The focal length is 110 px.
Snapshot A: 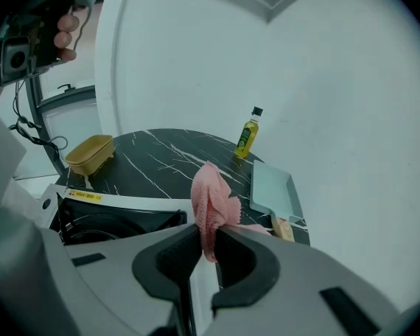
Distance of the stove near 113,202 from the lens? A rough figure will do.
About 0.14 m.
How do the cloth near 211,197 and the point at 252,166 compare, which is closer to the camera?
The cloth near 211,197.
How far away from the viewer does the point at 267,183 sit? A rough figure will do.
I'd say 0.37 m.
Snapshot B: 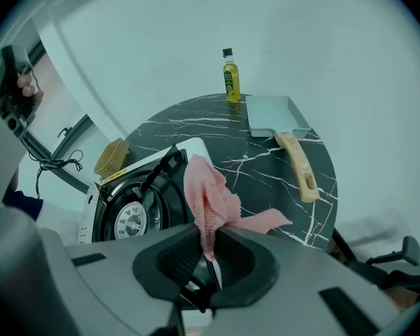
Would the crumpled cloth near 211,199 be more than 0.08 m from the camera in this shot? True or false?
True.
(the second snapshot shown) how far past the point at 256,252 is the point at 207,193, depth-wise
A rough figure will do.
The point at 207,193 is farther by 0.05 m.
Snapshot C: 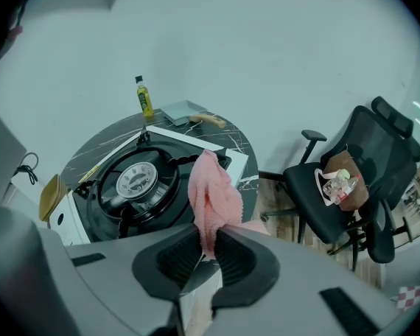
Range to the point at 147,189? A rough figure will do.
It's about 0.14 m away.
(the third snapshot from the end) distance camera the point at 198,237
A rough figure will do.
0.09 m or so.
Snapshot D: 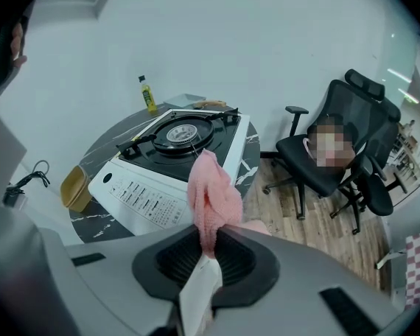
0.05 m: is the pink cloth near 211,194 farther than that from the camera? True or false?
True.
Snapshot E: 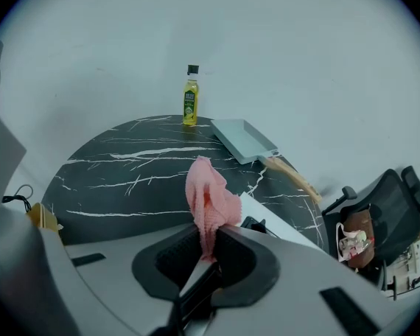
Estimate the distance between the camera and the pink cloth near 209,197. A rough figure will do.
Around 0.10 m.
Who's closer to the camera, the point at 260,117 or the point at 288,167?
Looks like the point at 288,167.
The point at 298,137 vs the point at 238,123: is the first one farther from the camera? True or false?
True.
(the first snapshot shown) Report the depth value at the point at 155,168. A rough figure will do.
Estimated at 0.32 m.
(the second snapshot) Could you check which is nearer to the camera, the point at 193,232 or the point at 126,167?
The point at 193,232 is closer to the camera.
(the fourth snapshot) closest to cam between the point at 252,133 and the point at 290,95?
the point at 252,133
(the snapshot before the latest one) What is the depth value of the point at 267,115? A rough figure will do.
0.85 m from the camera.
